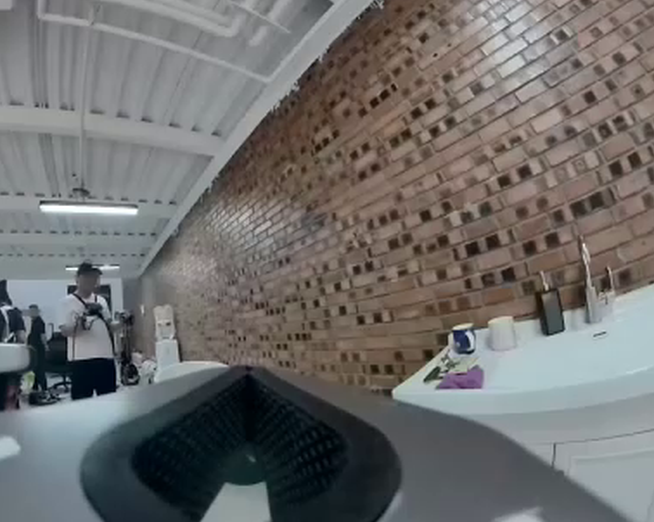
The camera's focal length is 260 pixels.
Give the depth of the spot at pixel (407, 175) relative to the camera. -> 110.7 centimetres
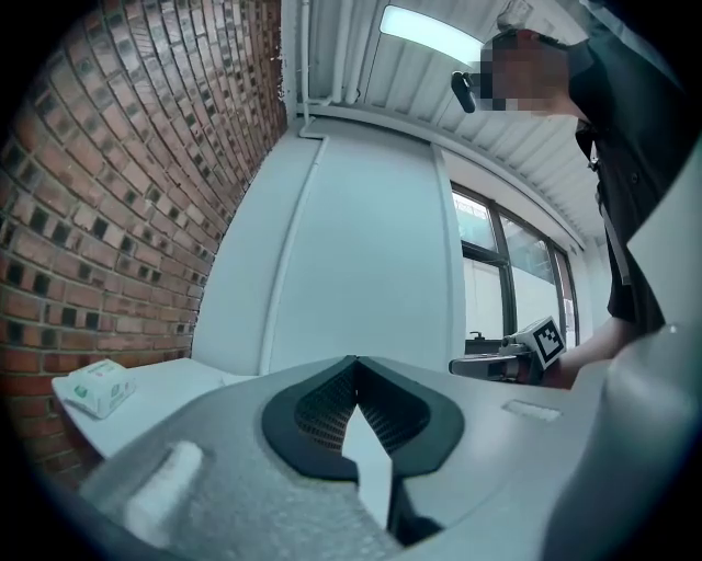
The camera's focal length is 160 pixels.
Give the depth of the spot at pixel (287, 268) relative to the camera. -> 75.7 centimetres
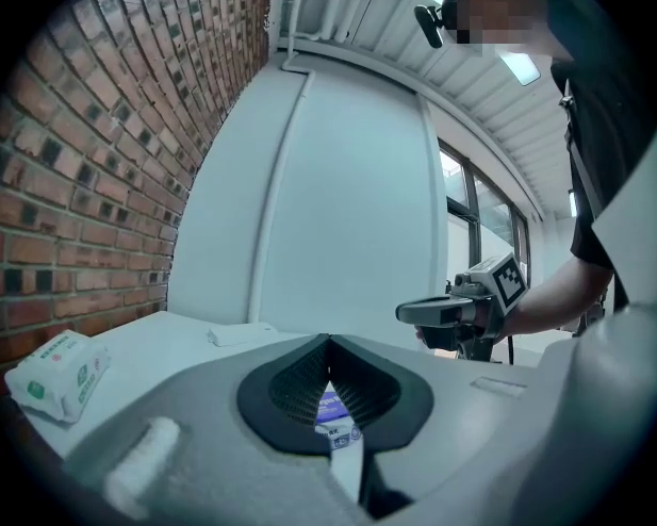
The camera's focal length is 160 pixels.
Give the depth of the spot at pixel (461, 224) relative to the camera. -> 134.9 centimetres
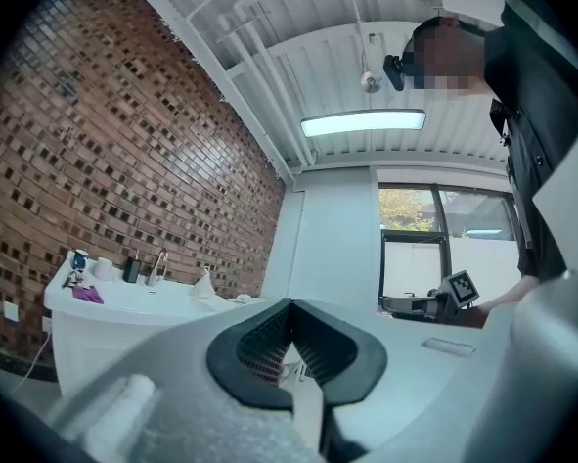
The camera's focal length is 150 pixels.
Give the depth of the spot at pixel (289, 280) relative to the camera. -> 173.7 centimetres
